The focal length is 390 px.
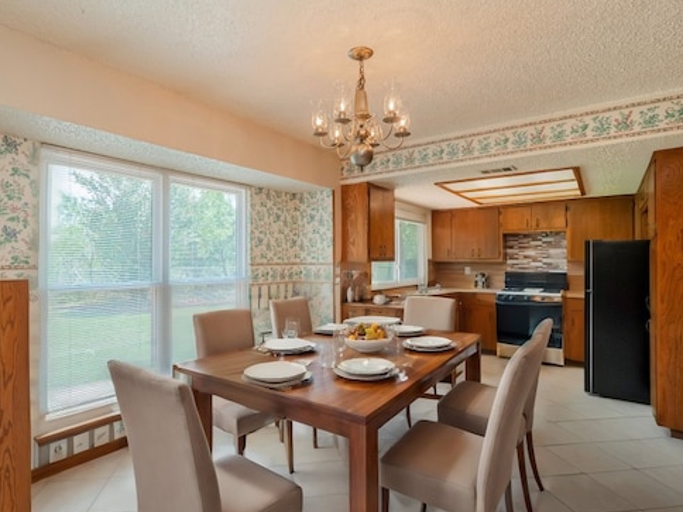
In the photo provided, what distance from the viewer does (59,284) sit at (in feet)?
7.78

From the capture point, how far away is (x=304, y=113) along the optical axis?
294cm

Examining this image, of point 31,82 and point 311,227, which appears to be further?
point 311,227

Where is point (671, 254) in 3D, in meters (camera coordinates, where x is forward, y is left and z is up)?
(3.01, -2.35, 0.00)

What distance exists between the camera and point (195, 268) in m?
3.25

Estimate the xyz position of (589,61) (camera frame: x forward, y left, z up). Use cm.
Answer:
(231, -135, 107)

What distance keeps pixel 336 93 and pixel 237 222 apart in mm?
1627

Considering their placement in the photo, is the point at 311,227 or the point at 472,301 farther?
the point at 472,301

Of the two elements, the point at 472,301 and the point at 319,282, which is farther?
the point at 472,301

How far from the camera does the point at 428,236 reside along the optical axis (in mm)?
6344

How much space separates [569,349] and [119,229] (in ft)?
16.5

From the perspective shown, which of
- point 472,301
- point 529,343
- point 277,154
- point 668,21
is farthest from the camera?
point 472,301

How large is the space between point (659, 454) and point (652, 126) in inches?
86.1

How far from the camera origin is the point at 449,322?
309cm

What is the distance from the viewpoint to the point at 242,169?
3.11m

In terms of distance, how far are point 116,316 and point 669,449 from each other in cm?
398

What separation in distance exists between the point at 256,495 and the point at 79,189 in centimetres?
226

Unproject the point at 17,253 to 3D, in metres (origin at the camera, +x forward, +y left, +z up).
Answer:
(2.14, 1.90, 0.02)

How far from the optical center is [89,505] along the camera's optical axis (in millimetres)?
1979

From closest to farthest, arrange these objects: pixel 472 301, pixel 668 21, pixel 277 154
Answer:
pixel 668 21 → pixel 277 154 → pixel 472 301

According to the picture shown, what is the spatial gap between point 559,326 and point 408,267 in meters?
2.09

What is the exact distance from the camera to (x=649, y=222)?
3.52 metres

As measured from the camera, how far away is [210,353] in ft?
7.85
